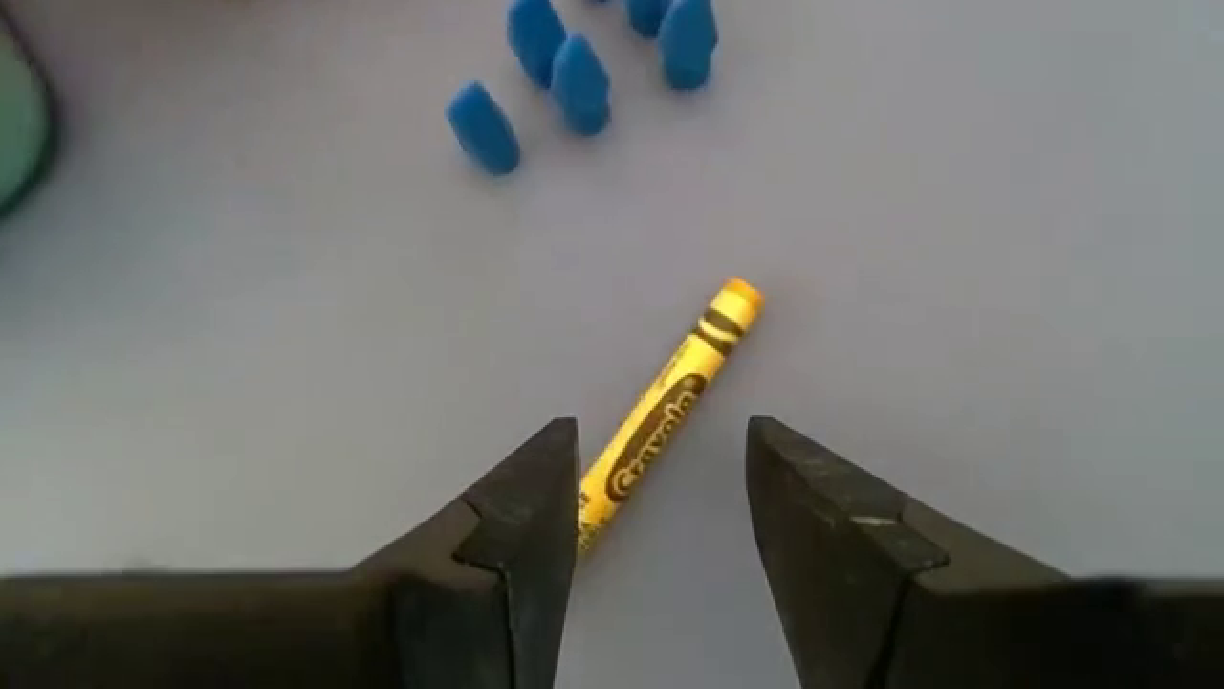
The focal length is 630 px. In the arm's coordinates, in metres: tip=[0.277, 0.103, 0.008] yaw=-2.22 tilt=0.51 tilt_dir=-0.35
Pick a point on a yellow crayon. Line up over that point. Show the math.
Yellow crayon: pixel (666, 416)
Spot straight below the gripper: (676, 448)
Error right in the image ≈ -0.002 m
Error up in the image ≈ 0.006 m
Image right, in the arm's axes = (cos(yaw), sin(yaw)) = (cos(-2.22), sin(-2.22)) = (-0.605, -0.797)
Image up, in the arm's axes = (-sin(yaw), cos(yaw)) = (0.797, -0.605)
Move = error right × image right + error up × image up = -0.002 × (-0.605, -0.797) + 0.006 × (0.797, -0.605) = (0.006, -0.002) m
Target = tip + move = (0.277, 0.103) + (0.006, -0.002) = (0.283, 0.101) m
Distance to move = √(0.006² + (-0.002)²) = 0.006 m
Lined up to begin with (within 0.02 m)? 0.006 < 0.02, so yes
